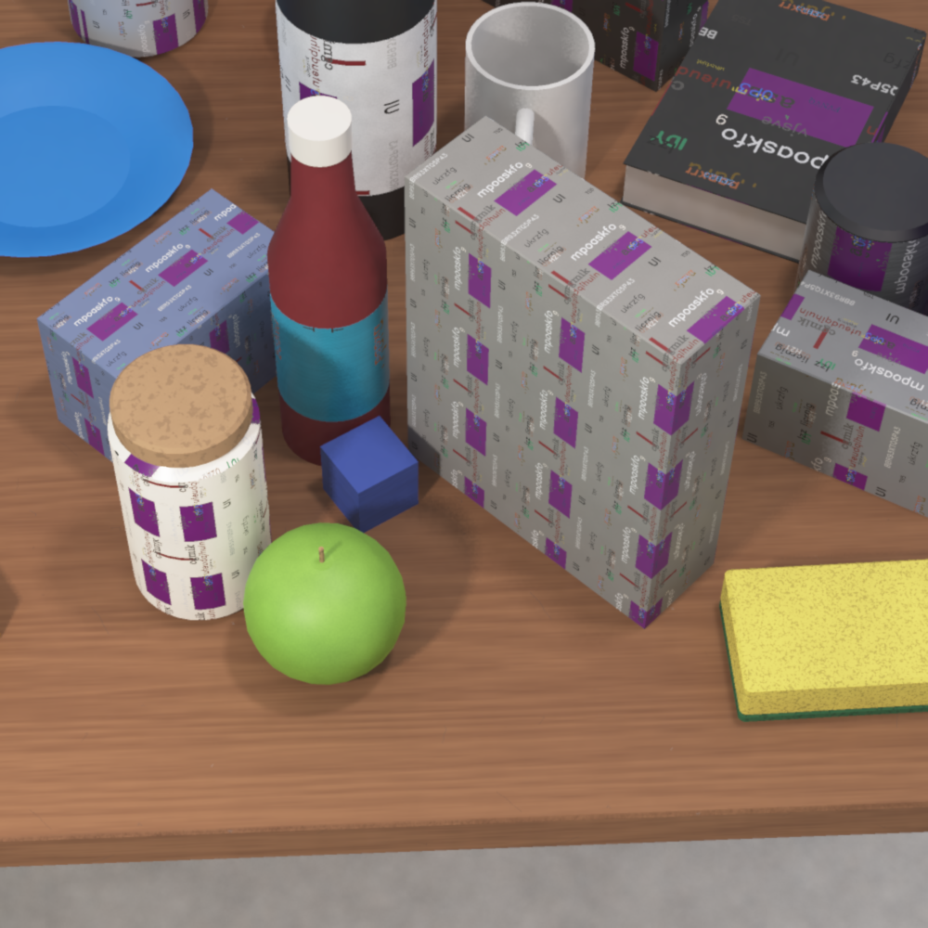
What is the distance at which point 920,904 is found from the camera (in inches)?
82.67

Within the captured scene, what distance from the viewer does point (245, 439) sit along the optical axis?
1.066m

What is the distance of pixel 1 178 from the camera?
1339mm

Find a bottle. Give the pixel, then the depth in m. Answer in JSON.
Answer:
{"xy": [327, 289], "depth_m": 1.103}

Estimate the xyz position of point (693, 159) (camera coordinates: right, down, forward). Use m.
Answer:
(0.135, -0.179, 1.313)

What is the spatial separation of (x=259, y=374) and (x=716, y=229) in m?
0.289

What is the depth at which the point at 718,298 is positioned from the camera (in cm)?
100.8

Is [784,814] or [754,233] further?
[754,233]

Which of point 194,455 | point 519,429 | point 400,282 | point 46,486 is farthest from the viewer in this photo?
point 400,282

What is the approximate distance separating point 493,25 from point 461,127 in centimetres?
9.3

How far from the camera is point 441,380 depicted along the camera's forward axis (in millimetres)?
1147

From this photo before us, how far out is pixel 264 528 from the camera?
1127 millimetres

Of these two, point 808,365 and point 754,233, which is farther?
point 754,233

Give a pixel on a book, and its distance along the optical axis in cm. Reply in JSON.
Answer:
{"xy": [767, 116], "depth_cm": 133.6}

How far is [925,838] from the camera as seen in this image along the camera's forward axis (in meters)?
2.142

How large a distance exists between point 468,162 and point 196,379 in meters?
0.165

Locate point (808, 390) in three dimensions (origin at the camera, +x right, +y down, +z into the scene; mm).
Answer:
(180, -39, 1172)

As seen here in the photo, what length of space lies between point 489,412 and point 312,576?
12.8cm

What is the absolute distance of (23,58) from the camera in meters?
1.383
